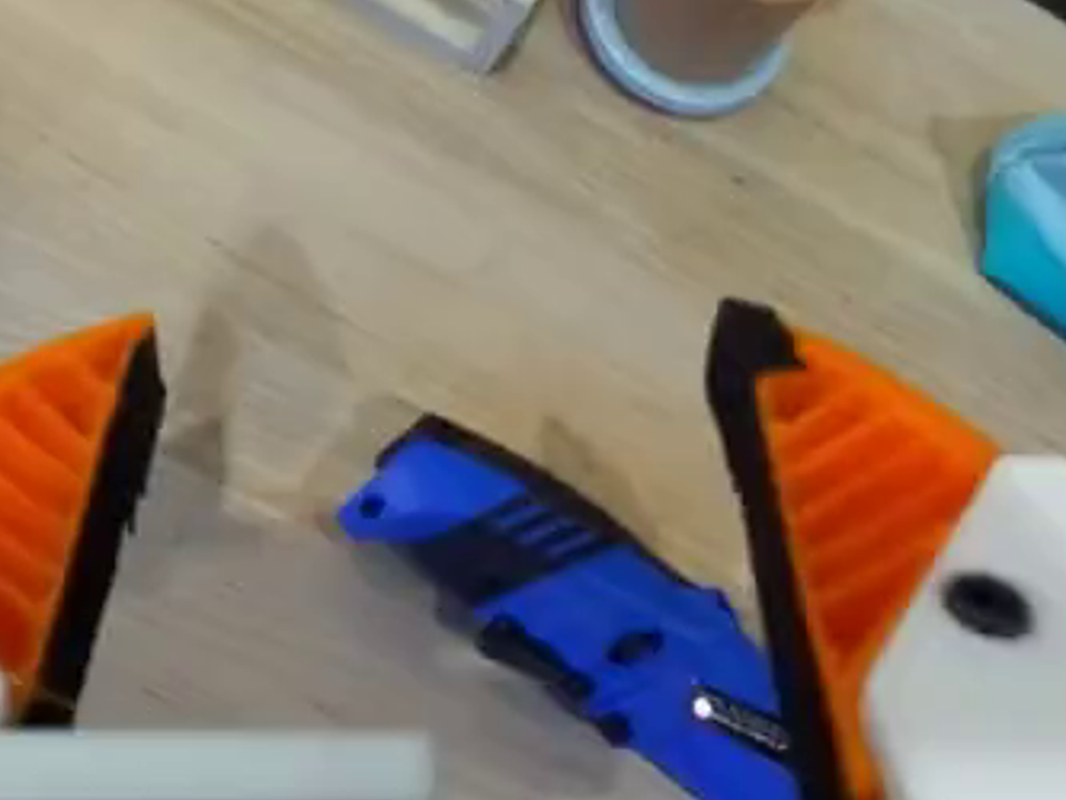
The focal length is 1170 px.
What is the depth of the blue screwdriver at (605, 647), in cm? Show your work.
Actual span ≈ 4.9 cm
Opposite edges: (566, 705), (664, 563)
Span in the image = √((664 - 566)² + (705 - 563)²) = 173 px
Depth = focal length × actual span / span in the image = 1170 × 4.9 / 173 = 33.1 cm
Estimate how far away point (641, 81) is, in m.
0.400
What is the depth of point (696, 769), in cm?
32.9
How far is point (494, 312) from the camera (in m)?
0.383
